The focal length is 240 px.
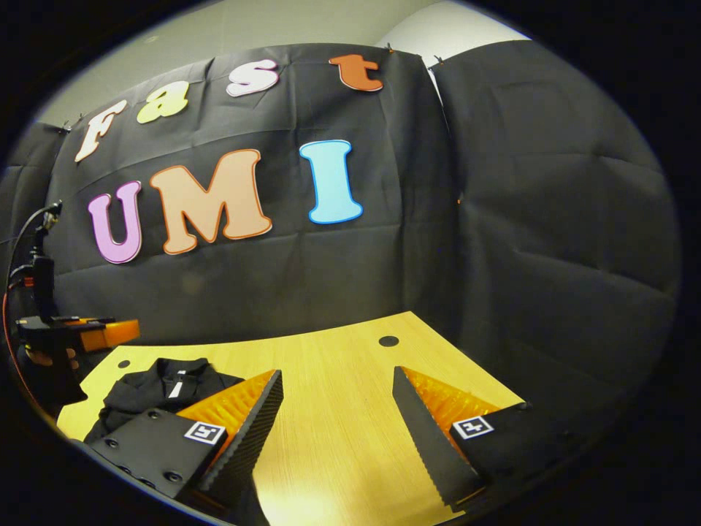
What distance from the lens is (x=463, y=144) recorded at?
73.3cm

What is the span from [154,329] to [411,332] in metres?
0.90

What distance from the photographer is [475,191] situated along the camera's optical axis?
0.76m

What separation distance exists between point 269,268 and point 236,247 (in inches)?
5.04

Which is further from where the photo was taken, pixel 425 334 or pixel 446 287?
pixel 446 287

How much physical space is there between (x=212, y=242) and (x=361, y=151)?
0.58m

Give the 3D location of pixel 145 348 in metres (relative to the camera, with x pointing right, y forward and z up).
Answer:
(-0.756, 0.587, -0.340)

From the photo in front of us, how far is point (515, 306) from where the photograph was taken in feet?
2.30

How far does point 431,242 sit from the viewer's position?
84.1cm

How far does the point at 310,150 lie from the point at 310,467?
0.87 m

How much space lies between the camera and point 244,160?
634mm

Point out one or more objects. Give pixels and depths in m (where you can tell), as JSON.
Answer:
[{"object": "table", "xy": [349, 357], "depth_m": 0.552}, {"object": "garment", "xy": [156, 394], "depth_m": 0.353}, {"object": "cable", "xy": [13, 252]}]

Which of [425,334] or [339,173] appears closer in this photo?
[425,334]

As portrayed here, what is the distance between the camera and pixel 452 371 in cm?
43.5

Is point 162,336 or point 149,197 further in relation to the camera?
point 162,336

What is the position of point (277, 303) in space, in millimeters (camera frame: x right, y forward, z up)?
(-236, 751, -147)

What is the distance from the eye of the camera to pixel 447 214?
0.84 meters

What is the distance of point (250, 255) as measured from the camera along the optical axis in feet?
2.29
